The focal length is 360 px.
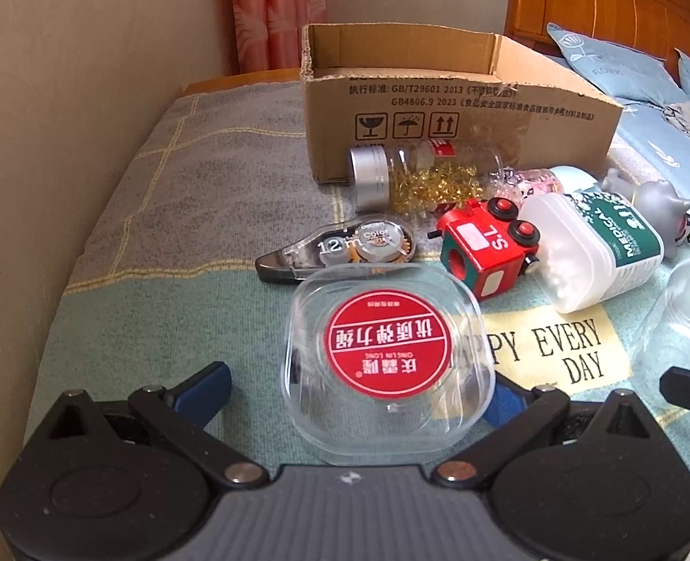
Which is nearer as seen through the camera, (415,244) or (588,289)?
(588,289)

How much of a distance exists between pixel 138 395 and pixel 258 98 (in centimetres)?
34.7

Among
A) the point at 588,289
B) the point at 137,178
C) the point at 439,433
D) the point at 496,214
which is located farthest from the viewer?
the point at 137,178

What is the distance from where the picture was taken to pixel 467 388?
0.11m

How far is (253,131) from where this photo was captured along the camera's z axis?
0.29 metres

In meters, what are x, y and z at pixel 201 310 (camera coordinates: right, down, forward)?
(-0.075, 0.016, 0.178)

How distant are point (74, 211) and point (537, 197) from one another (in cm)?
30.8

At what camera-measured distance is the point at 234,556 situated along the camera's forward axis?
0.04m

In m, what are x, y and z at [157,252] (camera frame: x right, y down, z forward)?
(-0.117, -0.018, 0.206)

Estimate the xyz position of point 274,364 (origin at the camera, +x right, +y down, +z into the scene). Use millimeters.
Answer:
(-32, 38, 160)

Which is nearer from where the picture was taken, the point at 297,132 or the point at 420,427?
the point at 420,427

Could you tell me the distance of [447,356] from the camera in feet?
0.38

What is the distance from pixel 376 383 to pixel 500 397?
42 millimetres

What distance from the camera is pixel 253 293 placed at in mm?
186

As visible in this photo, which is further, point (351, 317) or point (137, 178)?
point (137, 178)

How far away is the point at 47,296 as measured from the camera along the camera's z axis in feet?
0.59

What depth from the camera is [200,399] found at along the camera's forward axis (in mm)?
112

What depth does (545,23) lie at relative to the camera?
93.2 cm

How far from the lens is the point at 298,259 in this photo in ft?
0.62

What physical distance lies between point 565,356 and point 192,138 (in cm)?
33.5

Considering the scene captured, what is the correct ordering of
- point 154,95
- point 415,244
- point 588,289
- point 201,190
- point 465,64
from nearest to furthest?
point 588,289 < point 415,244 < point 201,190 < point 154,95 < point 465,64

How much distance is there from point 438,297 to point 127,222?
0.21 meters
